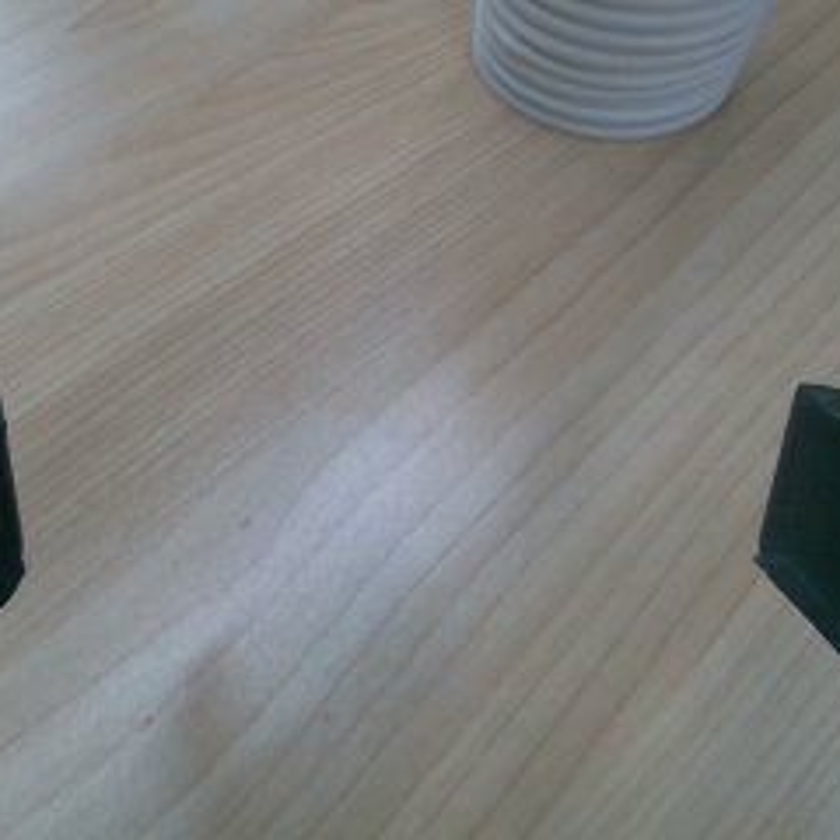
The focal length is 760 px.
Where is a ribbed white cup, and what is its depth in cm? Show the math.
Location: (617, 68)
Endpoints: (481, 70), (740, 70)
Apparent size = 740 - 481 = 259 px
True size ≈ 6.4 cm
Depth = focal length * true size / apparent size = 760 * 6.4 / 259 = 18.8 cm
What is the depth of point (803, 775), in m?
0.126
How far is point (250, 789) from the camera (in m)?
0.129
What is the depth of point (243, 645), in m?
0.140
